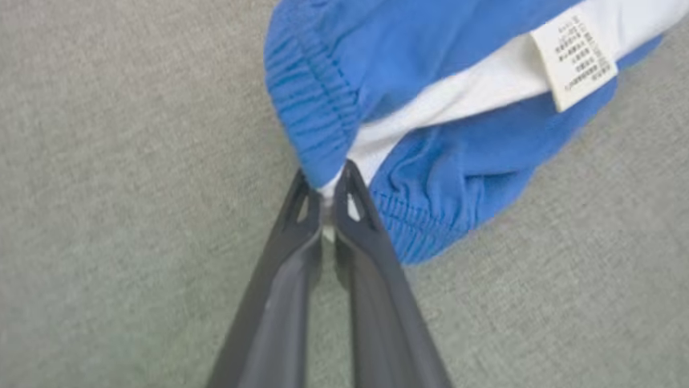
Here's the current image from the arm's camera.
Does the camera see the spot at (191, 172) from a shorter distance than the spot at (657, 185)? (yes/no)

Yes

From where this photo was taken, how far away is the spot at (427, 157)? Tell me briefly.

It's 13.2 cm away.

Let me know the depth of the spot at (445, 331). Tell me briefly.

Depth: 14.4 cm.

what is distance of the spot at (450, 289) to the camera
Tell me briefly.

That's 14.7 cm.

What distance separates the spot at (482, 46) from the camera? Tell me briefly.

Somewhere near 11.4 cm.

